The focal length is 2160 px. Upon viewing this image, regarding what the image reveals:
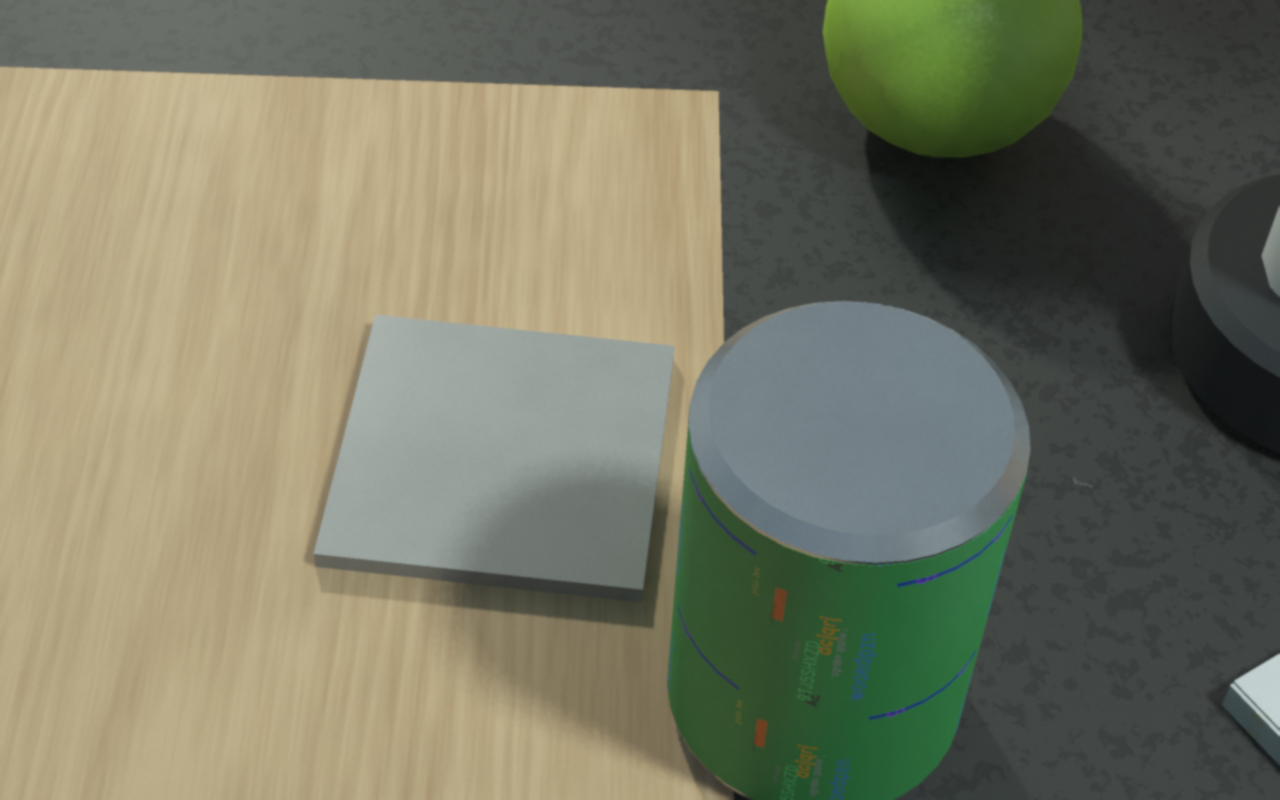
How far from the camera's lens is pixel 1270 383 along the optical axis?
0.588 m

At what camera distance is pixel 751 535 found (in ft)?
1.481

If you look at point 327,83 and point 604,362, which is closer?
point 604,362

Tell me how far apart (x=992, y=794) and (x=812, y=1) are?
1.009 ft

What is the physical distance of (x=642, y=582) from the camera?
56.2 centimetres

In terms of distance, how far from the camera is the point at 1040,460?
1.976ft

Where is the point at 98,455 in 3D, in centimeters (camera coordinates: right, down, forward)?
(-14.8, 1.5, 59.1)

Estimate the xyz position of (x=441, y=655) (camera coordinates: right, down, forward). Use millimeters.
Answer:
(-51, 65, 552)

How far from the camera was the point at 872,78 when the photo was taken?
0.645m

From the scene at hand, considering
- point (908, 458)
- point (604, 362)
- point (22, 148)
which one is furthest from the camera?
point (22, 148)

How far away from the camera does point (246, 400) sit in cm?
60.6

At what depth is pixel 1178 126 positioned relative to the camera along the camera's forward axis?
0.697 metres

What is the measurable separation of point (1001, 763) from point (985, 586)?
8.1 centimetres

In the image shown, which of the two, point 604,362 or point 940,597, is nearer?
point 940,597

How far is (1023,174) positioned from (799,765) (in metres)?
0.248

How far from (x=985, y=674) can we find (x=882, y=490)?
12.2 centimetres

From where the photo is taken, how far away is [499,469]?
58.5cm
